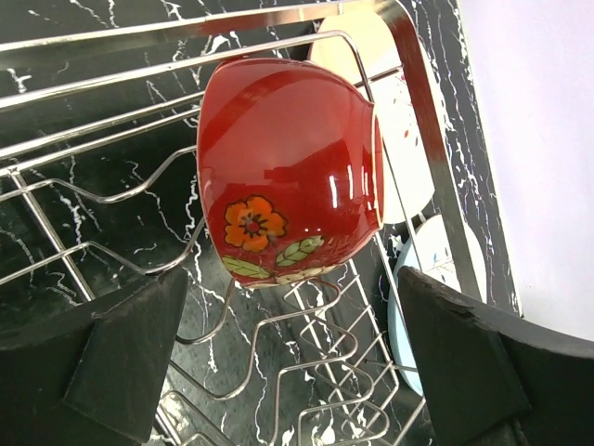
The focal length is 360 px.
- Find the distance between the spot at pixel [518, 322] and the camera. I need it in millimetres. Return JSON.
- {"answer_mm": 88}
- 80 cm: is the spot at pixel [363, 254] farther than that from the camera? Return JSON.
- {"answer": false}
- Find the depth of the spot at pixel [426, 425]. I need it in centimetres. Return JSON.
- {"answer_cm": 41}
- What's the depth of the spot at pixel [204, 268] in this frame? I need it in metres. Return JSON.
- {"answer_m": 0.24}
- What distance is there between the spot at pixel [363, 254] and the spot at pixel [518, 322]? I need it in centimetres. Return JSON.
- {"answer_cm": 25}
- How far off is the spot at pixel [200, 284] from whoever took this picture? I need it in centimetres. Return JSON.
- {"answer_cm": 23}
